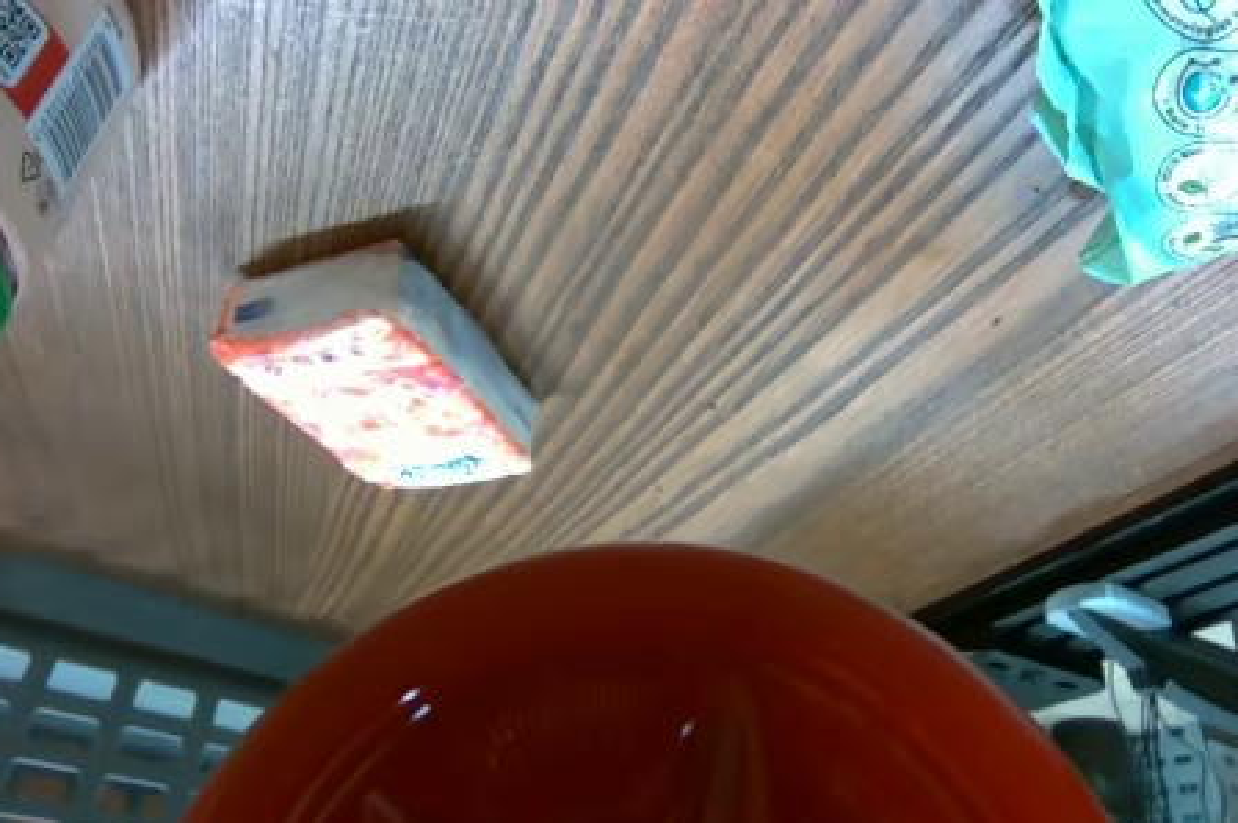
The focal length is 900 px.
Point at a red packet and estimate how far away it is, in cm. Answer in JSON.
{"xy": [352, 343], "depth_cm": 20.9}
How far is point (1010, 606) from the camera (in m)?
0.327
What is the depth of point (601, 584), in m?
0.075
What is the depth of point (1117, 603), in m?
0.293
